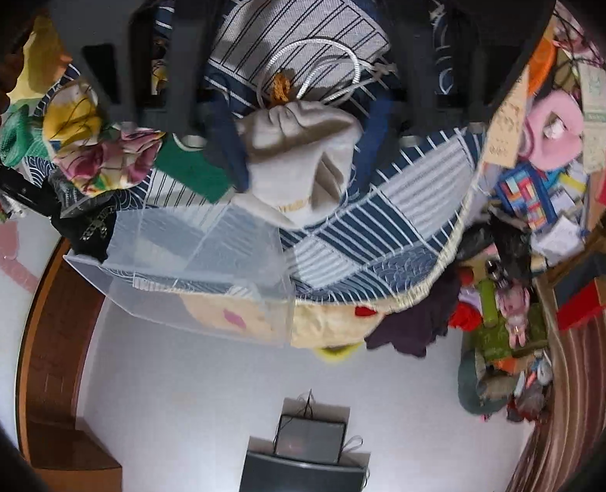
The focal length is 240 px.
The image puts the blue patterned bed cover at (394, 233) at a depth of 199 millimeters.
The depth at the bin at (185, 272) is 144 millimeters.
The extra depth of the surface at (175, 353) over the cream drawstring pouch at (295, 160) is 1372 millimeters.
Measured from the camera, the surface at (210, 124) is 66 millimeters away.
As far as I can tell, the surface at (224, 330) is 277 millimeters from the camera.
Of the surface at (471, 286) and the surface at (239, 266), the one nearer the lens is the surface at (239, 266).
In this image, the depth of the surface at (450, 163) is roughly 136 millimeters.
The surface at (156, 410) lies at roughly 1200 millimeters from the camera.
